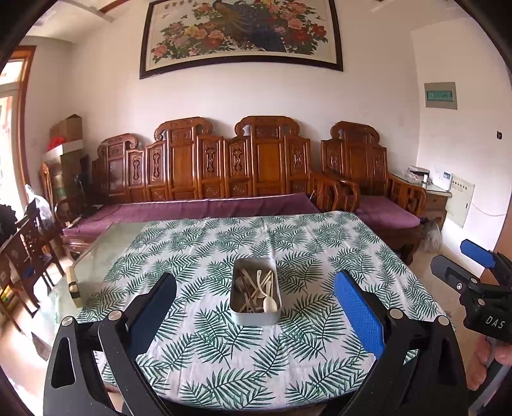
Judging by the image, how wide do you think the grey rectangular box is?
roughly 136 millimetres
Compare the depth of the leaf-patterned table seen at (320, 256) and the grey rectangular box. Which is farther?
the leaf-patterned table
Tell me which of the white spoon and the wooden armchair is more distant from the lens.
the wooden armchair
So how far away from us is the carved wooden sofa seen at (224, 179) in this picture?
roughly 1530 millimetres
